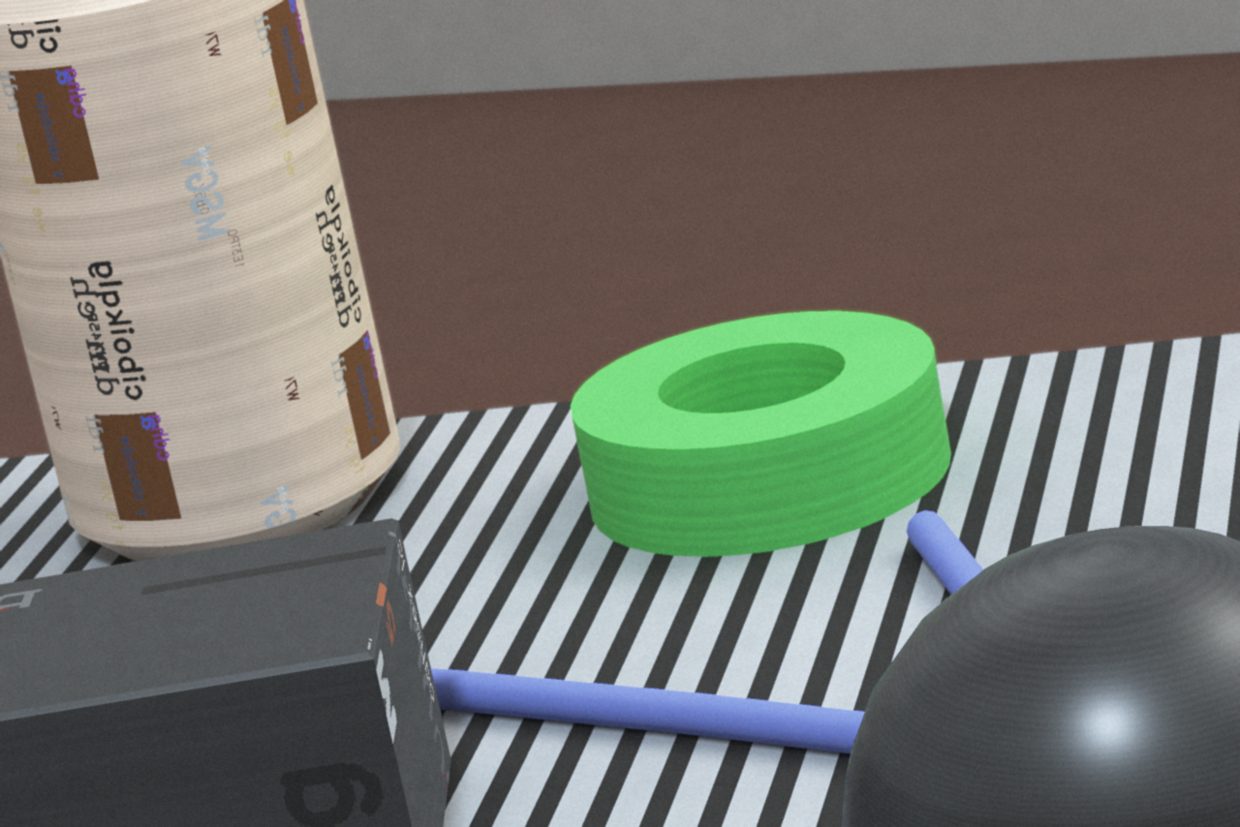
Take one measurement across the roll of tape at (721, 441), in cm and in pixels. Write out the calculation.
Physical size ≈ 6.1 cm
Edges: (582, 467), (942, 401)
Size in pixels = √((942 - 582)² + (467 - 401)²) = 366 px
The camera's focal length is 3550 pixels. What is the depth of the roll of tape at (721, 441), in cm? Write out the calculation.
Depth = focal length · physical size / size in pixels = 3550 · 6.1 / 366 = 59.2 cm
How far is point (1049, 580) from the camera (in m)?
0.377
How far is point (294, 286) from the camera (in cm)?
60.1
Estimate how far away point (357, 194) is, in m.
3.585
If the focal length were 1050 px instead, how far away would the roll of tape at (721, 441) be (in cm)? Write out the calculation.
Depth = focal length · physical size / size in pixels = 1050 · 6.1 / 366 = 17.5 cm
